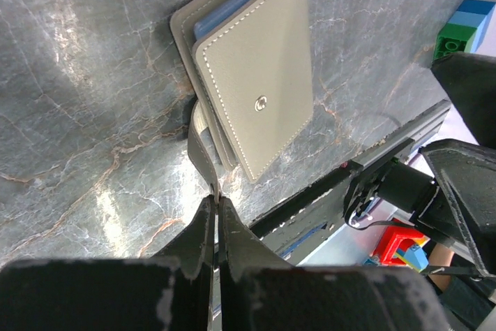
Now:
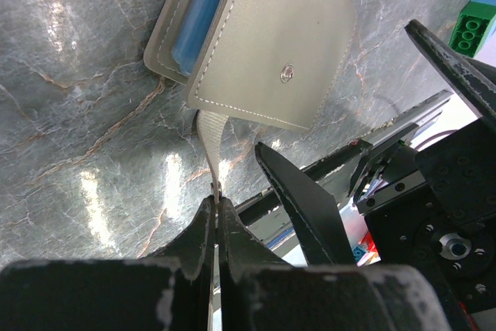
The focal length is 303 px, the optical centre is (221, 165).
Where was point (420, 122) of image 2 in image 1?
[417, 136]
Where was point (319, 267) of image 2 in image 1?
on the gripper
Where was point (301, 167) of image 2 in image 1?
[281, 200]
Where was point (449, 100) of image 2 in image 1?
[449, 109]
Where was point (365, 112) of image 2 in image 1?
[346, 140]
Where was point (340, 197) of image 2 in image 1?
[334, 218]
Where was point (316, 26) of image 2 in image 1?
[256, 95]
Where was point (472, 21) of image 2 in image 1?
[451, 42]
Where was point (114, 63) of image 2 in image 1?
[67, 155]
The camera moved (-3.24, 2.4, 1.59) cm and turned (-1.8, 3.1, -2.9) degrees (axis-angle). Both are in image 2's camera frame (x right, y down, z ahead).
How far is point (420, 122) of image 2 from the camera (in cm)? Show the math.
Same point in image 1: (417, 136)
Lens distortion: small
With the camera's turn undone = (417, 136) rotated by (1.8, -3.1, 2.9) degrees = (396, 137)
Shift in x = 396 - 420 = -24 px
Pixels from centre = 396 - 221 = 175 px
Depth = (focal length * move right - pixels from centre * move ahead) / shift = (303 * (-3.24) - 175 * 1.59) / (-24) = (-981.72 - 278.25) / (-24) = -1259.97 / (-24) = 52.5 cm
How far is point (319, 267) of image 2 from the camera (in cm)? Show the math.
Same point in image 1: it moves with the camera, so can't triangulate
Depth by eye ~ 3.3 cm
